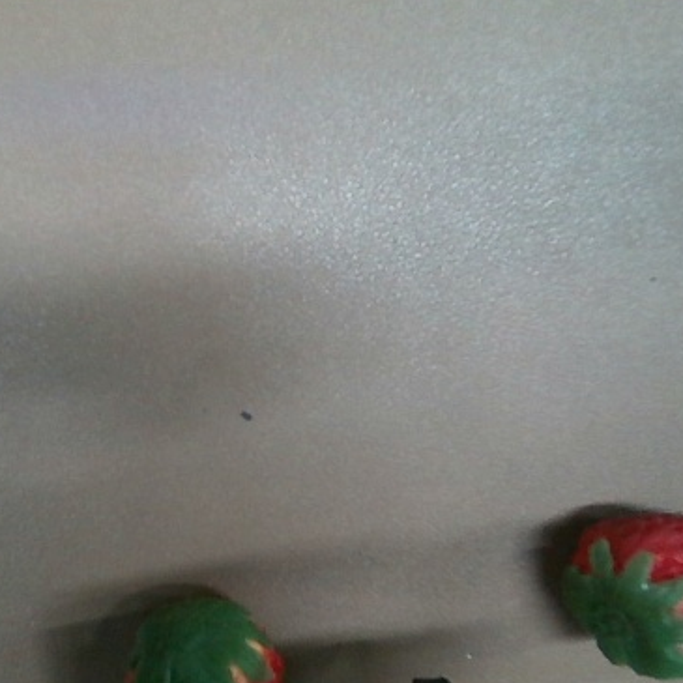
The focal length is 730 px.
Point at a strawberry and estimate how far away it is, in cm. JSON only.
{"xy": [657, 579], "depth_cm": 13.2}
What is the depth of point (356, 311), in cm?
14.6
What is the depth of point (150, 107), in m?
0.14
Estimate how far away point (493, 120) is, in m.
0.14
